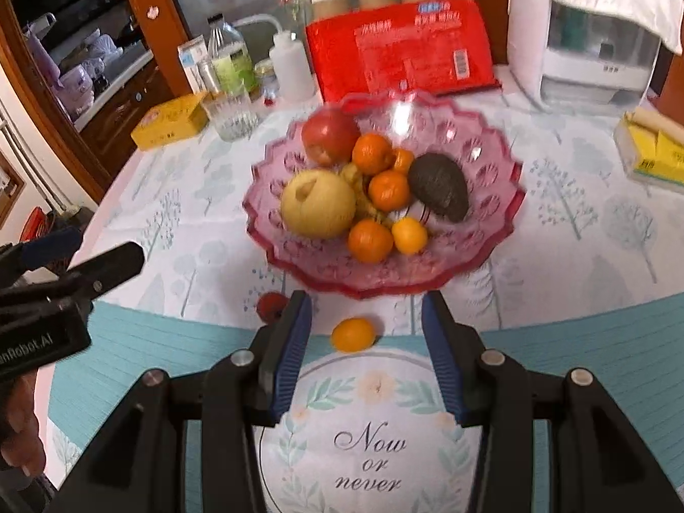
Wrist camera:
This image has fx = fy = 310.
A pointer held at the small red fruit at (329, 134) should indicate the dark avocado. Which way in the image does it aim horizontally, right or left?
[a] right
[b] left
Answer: [a]
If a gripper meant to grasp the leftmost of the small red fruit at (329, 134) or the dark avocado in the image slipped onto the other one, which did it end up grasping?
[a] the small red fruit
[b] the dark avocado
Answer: [b]
